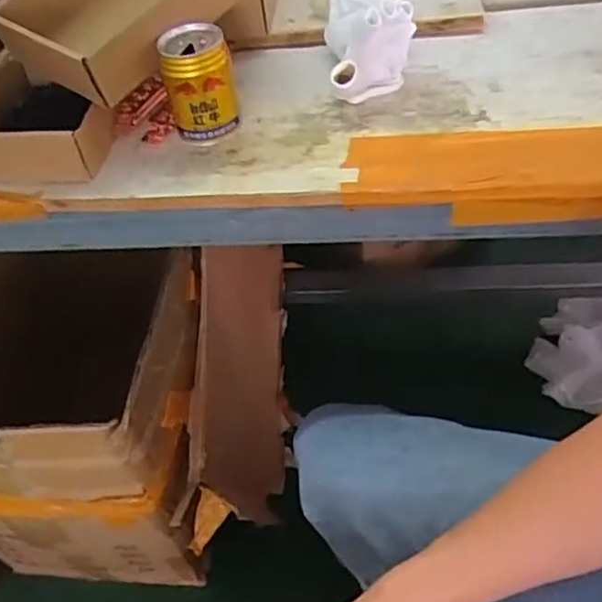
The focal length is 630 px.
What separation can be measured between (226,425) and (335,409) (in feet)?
1.47

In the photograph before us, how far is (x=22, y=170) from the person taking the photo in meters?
0.56

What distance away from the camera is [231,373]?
106.3 centimetres

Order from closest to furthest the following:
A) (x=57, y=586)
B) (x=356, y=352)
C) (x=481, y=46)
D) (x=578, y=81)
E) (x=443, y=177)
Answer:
(x=443, y=177), (x=578, y=81), (x=481, y=46), (x=57, y=586), (x=356, y=352)

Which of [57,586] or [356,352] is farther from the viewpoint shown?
[356,352]

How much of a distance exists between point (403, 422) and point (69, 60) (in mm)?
428

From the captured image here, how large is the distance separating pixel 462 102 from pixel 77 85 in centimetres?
35.0

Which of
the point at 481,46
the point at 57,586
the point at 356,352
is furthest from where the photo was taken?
the point at 356,352

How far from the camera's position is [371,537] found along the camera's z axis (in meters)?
0.56

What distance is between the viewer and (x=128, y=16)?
2.037ft

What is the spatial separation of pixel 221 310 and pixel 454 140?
23.18 inches

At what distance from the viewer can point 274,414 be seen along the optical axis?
1.10 meters

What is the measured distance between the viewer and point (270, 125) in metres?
0.59

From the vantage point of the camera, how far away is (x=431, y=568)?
1.470ft

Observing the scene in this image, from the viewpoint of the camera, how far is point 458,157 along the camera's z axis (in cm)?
53.3

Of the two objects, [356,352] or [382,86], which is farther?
[356,352]

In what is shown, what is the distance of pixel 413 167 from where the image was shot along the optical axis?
0.53 m

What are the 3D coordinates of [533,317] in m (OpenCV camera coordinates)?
(0.417, 0.028, 1.160)

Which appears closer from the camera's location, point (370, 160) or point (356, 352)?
point (370, 160)

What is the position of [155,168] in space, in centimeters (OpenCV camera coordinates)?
(-13.4, -12.1, 56.8)

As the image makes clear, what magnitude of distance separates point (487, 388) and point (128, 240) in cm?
71.1

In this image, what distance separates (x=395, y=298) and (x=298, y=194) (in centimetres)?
64.9

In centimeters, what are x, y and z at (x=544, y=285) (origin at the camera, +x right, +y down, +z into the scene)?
(41.8, -2.7, 110.8)
